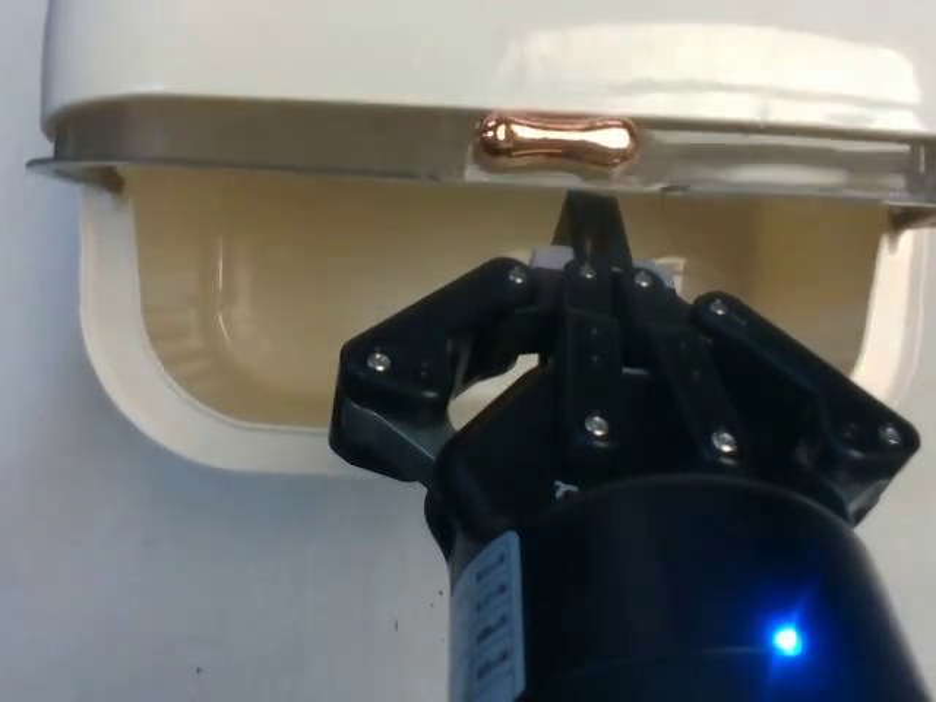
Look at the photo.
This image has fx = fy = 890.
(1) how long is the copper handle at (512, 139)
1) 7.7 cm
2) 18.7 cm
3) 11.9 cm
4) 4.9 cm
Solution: 4) 4.9 cm
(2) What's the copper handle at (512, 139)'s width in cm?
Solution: 1.2 cm
